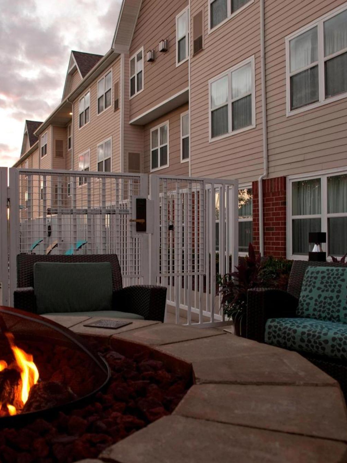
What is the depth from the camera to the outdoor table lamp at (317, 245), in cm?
505.1
